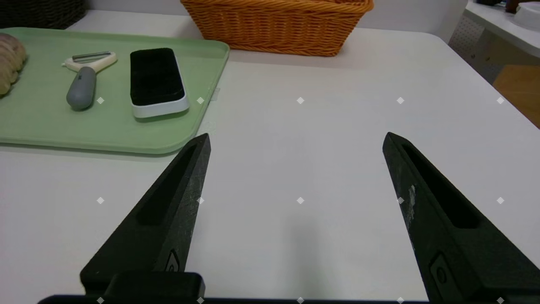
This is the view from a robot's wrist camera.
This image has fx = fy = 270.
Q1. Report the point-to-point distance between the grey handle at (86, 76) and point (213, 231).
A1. Just about 10.2 inches.

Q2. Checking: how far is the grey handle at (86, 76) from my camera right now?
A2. I'd say 12.7 inches.

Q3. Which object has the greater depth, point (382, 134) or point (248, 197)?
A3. Point (382, 134) is further.

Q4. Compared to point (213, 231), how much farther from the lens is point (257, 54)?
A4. by 9.2 inches

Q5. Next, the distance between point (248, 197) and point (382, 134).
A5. 6.7 inches or so.

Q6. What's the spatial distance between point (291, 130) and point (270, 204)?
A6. Roughly 4.0 inches in a straight line.

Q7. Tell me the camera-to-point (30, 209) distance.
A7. It's about 8.3 inches away.

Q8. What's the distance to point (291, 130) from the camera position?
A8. The camera is 11.8 inches from point (291, 130).

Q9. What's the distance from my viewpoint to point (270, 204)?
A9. Estimated at 8.9 inches.

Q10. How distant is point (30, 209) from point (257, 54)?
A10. I'd say 13.7 inches.

